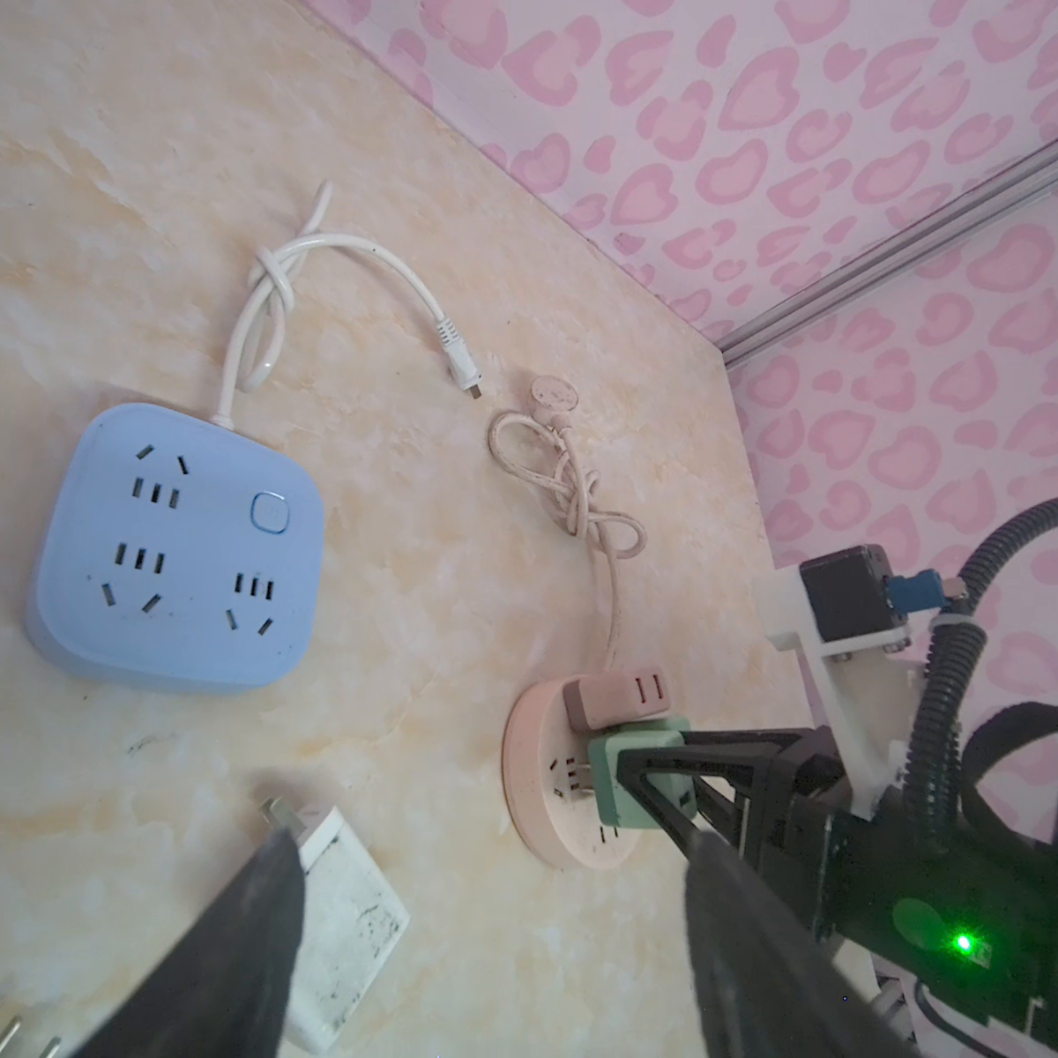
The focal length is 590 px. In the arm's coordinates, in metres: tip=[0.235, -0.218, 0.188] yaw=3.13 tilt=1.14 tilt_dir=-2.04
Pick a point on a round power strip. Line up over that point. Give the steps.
Round power strip: pixel (544, 751)
Going straight down, the gripper lands at: (144, 863)
Gap right in the image ~ 0.177 m
Gap up in the image ~ 0.049 m
Image right, in the arm's axes = (cos(yaw), sin(yaw)) = (cos(3.13), sin(3.13)) = (-1.000, 0.012)
Image up, in the arm's axes = (-sin(yaw), cos(yaw)) = (-0.012, -1.000)
Move = gap right * image right + gap up * image up = 0.177 * (-1.000, 0.012) + 0.049 * (-0.012, -1.000) = (-0.178, -0.047) m
New position = tip + move = (0.235, -0.218) + (-0.178, -0.047) = (0.057, -0.265) m
Distance to move = sqrt((-0.178)**2 + (-0.047)**2) = 0.184 m
Lined up before the move (within 0.02 m)? 0.184 >= 0.02, so no
